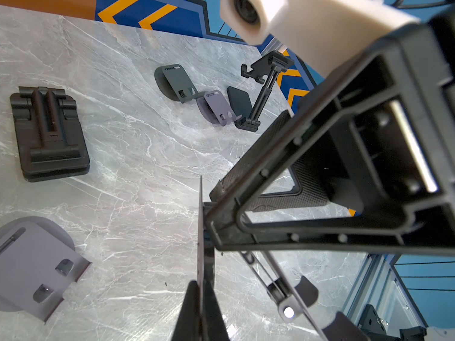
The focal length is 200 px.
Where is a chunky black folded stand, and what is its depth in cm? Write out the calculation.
Location: (50, 134)
Edges: (42, 86), (57, 178)
Span in pixels = sqrt((57 - 42)^2 + (178 - 86)^2) = 93 px
Actual span ≈ 11.2 cm
Distance from the camera = focal length * actual span / span in pixels = 200 * 11.2 / 93 = 24.1 cm
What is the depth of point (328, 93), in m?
0.069
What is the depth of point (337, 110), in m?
0.071
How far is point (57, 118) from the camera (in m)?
0.249
